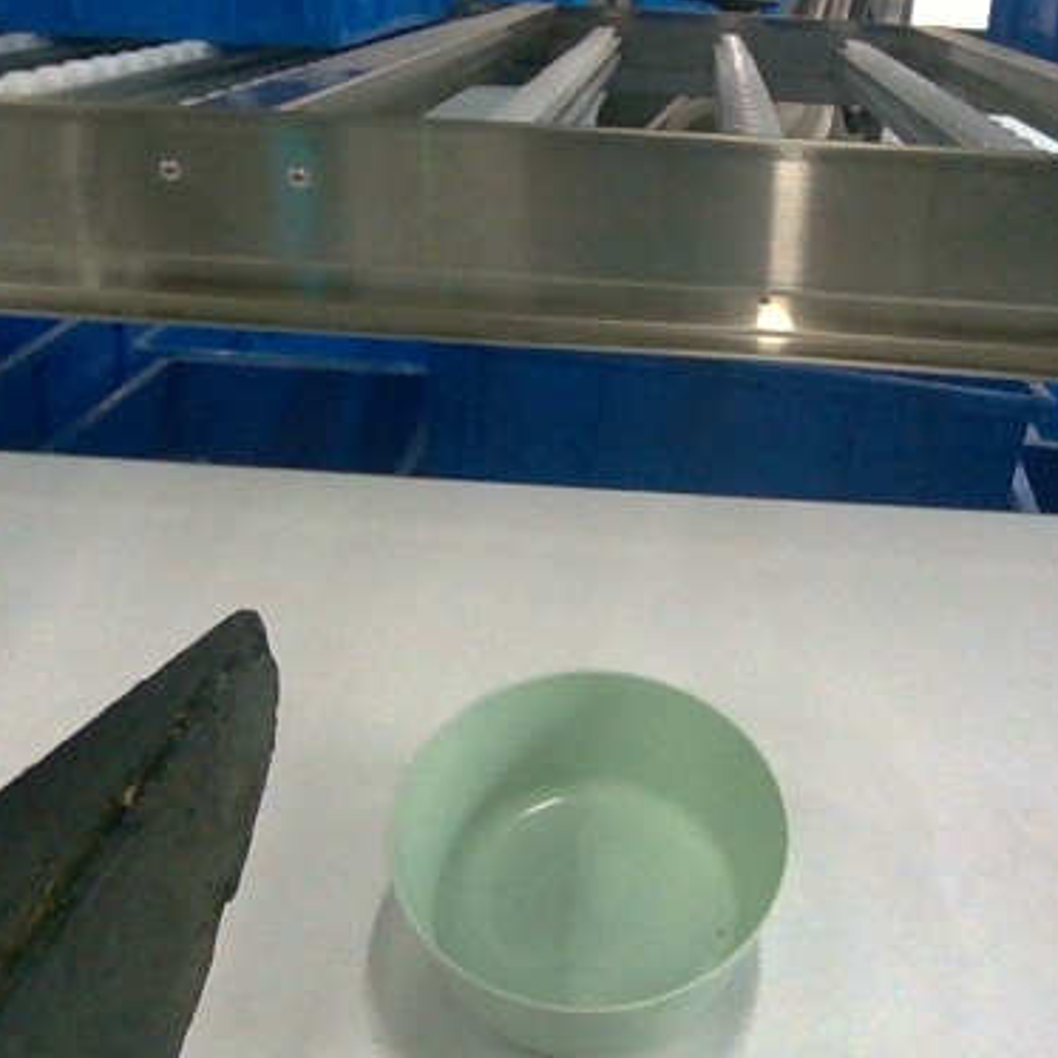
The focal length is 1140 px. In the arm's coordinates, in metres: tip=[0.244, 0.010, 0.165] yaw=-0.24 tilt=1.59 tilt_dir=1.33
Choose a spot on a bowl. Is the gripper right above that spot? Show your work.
Bowl: pixel (594, 855)
Spot straight below the gripper: below the image
Gap right in the image: about -0.025 m
Gap up in the image: about 0.185 m
Image right, in the arm's axes = (cos(yaw), sin(yaw)) = (cos(-0.24), sin(-0.24)) = (0.971, -0.238)
Image up, in the arm's axes = (-sin(yaw), cos(yaw)) = (0.238, 0.971)
Move = gap right * image right + gap up * image up = -0.025 * (0.971, -0.238) + 0.185 * (0.238, 0.971) = (0.020, 0.186) m
Goal = tip + move = (0.244, 0.010) + (0.020, 0.186) = (0.264, 0.196) m
Length of the move = sqrt(0.020^2 + 0.186^2) = 0.187 m
Lined up (within 0.02 m)? 0.187 >= 0.02, so no
